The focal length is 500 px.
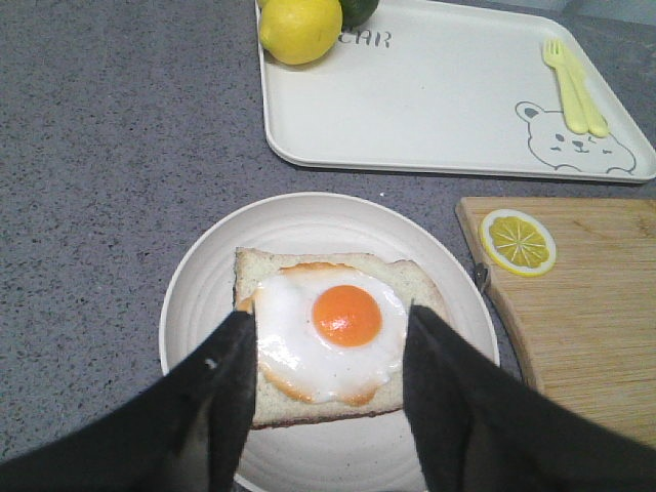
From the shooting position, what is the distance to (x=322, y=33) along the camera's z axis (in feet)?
1.475

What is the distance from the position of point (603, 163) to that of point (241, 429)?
1.596 ft

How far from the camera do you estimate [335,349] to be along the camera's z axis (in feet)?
0.943

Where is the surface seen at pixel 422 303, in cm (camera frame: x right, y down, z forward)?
(6.0, 5.2, 32.2)

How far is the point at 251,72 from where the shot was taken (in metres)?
0.461

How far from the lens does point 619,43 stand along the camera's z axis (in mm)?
654

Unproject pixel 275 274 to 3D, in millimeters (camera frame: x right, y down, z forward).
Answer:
(-33, 31, 309)

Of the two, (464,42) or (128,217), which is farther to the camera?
(464,42)

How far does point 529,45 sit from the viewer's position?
0.595 metres

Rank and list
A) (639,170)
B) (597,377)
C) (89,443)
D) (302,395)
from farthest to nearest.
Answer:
(639,170), (597,377), (302,395), (89,443)

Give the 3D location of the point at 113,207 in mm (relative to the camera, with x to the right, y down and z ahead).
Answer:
(-147, -11, 344)

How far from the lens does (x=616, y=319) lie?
1.184 ft

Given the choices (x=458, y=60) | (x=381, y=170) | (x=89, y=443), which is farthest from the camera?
(x=458, y=60)

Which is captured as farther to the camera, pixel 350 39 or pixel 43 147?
pixel 350 39

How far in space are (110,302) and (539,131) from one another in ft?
1.355

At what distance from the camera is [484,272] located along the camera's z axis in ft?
1.187

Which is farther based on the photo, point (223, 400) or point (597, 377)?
point (597, 377)

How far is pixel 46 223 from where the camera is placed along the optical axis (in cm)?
32.6

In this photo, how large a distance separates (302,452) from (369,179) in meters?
0.217

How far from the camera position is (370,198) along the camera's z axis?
40.0 centimetres

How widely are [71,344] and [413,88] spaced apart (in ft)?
1.220

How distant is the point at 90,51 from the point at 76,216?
0.590 ft

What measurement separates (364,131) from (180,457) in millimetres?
395
